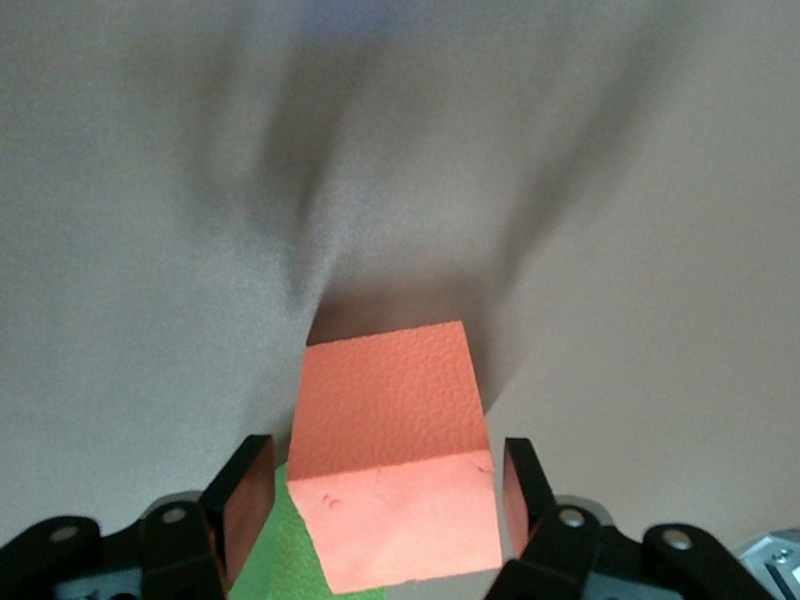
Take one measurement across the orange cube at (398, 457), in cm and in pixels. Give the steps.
Physical size ≈ 5.6 cm
Edges: (287, 476), (488, 442)
Size in the image = √((488 − 287)² + (476 − 442)²) = 204 px
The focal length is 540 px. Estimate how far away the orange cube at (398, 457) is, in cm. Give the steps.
Depth = focal length × physical size ÷ size in the image = 540 × 5.6 ÷ 204 = 14.8 cm
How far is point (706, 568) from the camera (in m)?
0.095
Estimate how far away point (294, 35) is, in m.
0.143
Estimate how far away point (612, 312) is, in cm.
20.2
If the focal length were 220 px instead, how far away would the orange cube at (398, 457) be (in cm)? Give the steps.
Depth = focal length × physical size ÷ size in the image = 220 × 5.6 ÷ 204 = 6.0 cm
